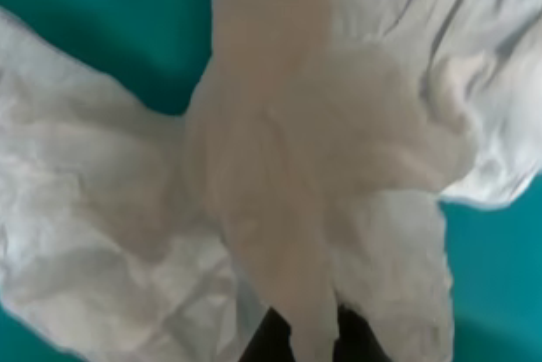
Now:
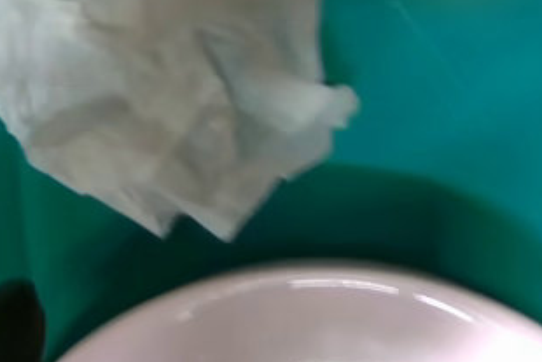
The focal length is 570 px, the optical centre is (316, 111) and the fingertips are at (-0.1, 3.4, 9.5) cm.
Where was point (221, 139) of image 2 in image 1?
[220, 315]
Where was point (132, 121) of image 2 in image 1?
[122, 283]
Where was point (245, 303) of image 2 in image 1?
out of view
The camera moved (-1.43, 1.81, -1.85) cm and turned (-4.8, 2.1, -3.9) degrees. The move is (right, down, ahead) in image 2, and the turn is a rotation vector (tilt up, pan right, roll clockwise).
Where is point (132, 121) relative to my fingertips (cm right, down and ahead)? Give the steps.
Same point in image 1: (122, 283)
Lens distortion: small
Corrected for the turn = (122, 283) rotated by (4.8, -2.1, 3.9) degrees = (93, 220)
Shift in y = 220 − 121 = 99 px
Pixels from centre = 220 − 111 = 109 px
Depth = (focal length × move down − pixels from centre × move ahead) ÷ shift = (570 × 1.81 − 109 × (-1.85)) ÷ 99 = (1031.7 − (-201.65)) ÷ 99 = 1233.35 ÷ 99 = 12.5 cm
Right of the camera = (x − centre x) × depth ÷ focal length = (132 − 316) × 12.5 ÷ 570 = -4.0 cm
Down from the camera = (y − centre y) × depth ÷ focal length = (121 − 111) × 12.5 ÷ 570 = 0.2 cm
From the fingertips = (right, down, depth) − fingertips = (-4.0, 0.2, 12.5) − (-0.1, 3.4, 9.5) = (-3.9, -3.2, 3.0) cm
Between the fingers? no
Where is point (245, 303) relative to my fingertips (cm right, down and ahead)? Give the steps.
Same point in image 1: out of view, so can't triangulate
Estimated depth ≈ 13.5 cm
Right of the camera = (x − centre x) × depth ÷ focal length = (245 − 316) × 13.5 ÷ 570 = -1.7 cm
Down from the camera = (y − centre y) × depth ÷ focal length = (303 − 111) × 13.5 ÷ 570 = 4.5 cm
From the fingertips = (right, down, depth) − fingertips = (-1.7, 4.5, 13.5) − (-0.1, 3.4, 9.5) = (-1.6, 1.1, 4.0) cm
Between the fingers? no
